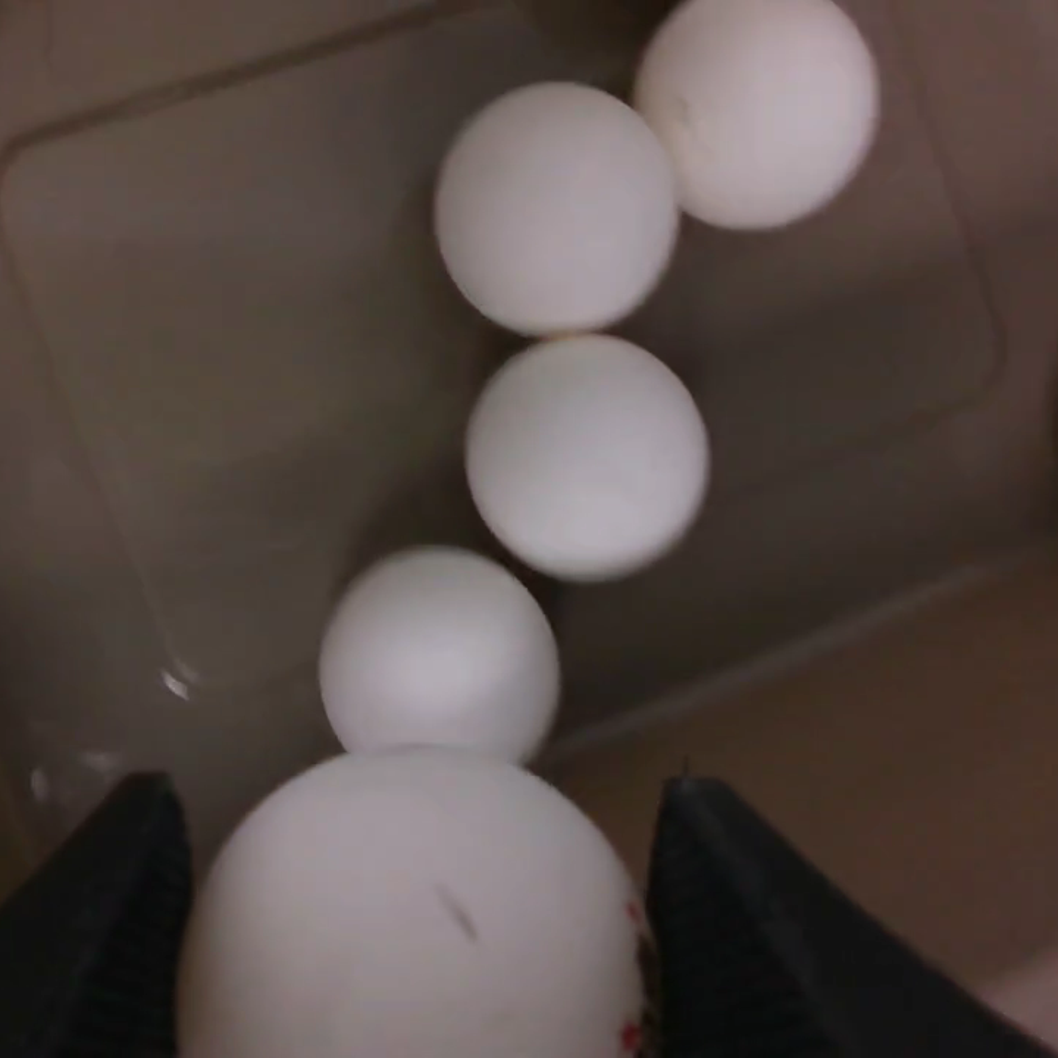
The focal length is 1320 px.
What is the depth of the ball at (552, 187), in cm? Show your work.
True size ≈ 3.9 cm
Endpoints: (537, 84), (573, 331)
Apparent size = sqrt((573 - 537)^2 + (331 - 84)^2) = 250 px
Distance = focal length * true size / apparent size = 1320 * 3.9 / 250 = 20.6 cm
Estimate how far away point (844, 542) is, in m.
0.250
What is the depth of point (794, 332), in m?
0.248
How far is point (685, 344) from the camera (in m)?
0.243
